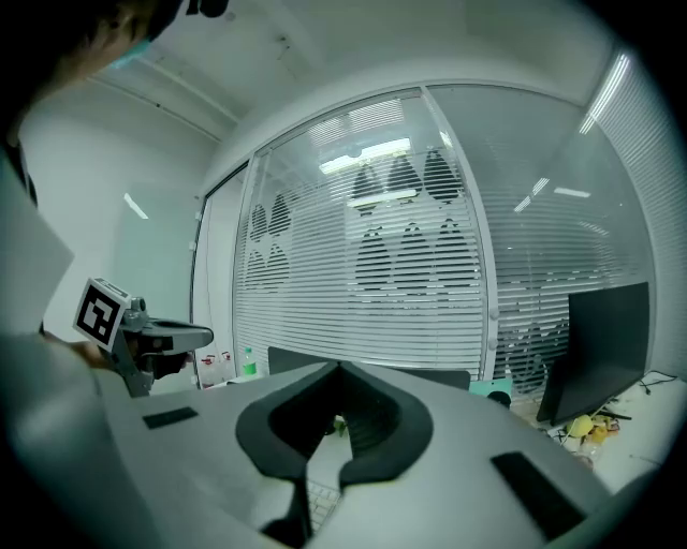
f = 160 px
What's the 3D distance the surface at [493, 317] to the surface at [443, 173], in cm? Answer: around 55 centimetres
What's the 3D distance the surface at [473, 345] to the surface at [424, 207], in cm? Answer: around 51 centimetres
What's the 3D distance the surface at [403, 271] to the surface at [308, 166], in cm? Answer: around 75 centimetres
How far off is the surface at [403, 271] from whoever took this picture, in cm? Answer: around 55 centimetres
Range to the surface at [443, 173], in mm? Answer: around 510 millimetres
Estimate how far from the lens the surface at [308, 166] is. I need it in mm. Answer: around 780 millimetres
